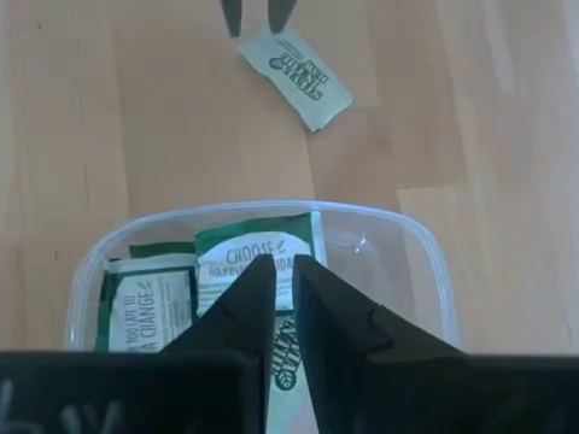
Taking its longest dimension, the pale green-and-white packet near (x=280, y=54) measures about 6.0 centimetres.
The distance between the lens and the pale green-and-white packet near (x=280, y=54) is 21.2 centimetres.
